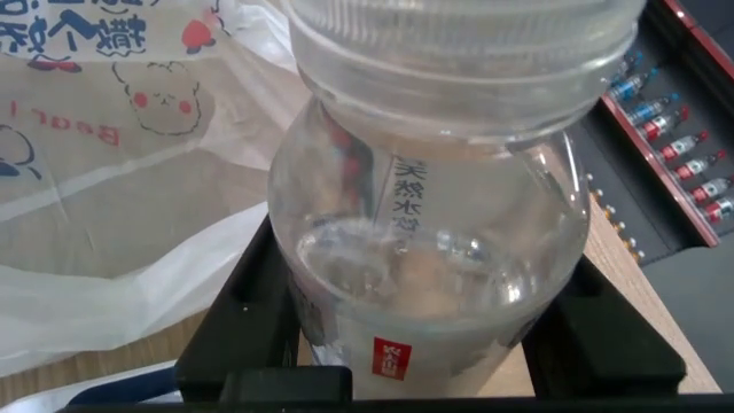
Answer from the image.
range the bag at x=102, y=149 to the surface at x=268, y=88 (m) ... 0.13
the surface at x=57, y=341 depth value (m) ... 0.16
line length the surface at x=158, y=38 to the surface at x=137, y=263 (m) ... 0.17
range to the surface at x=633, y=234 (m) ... 1.58
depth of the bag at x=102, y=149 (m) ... 0.27
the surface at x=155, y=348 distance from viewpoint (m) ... 0.22
